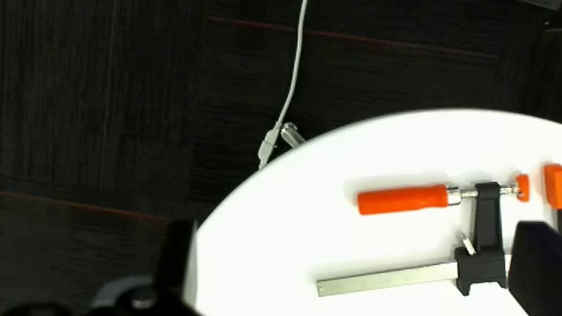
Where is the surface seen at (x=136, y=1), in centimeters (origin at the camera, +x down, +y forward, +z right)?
(-33.3, 123.8, -31.0)

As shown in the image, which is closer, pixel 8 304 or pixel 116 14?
pixel 116 14

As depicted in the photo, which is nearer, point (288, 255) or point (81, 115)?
point (288, 255)

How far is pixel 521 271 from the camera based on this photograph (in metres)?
0.158

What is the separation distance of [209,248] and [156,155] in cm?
77.8

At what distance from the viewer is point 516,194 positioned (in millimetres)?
539

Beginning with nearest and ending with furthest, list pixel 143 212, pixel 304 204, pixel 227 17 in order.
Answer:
pixel 304 204, pixel 227 17, pixel 143 212

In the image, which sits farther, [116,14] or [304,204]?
[116,14]

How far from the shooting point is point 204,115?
1.292m

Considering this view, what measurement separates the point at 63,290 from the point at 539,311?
4.634 feet

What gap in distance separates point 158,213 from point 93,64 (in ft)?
1.210

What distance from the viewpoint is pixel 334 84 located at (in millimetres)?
1279

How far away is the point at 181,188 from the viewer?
1.331 metres

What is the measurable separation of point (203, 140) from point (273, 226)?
76.7 cm

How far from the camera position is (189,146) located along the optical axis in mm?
1308

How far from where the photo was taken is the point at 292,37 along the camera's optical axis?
125.1 cm

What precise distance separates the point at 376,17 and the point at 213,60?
0.354 metres

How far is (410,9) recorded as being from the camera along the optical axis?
4.065ft

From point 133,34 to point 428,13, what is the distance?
625mm

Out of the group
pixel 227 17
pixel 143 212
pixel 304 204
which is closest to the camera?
pixel 304 204

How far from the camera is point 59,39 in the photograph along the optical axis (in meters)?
1.258

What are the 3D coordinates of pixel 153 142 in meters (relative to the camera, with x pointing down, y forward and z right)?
(-0.036, 1.307, -0.291)

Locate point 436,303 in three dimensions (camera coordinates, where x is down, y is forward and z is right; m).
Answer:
(0.142, 0.574, 0.150)
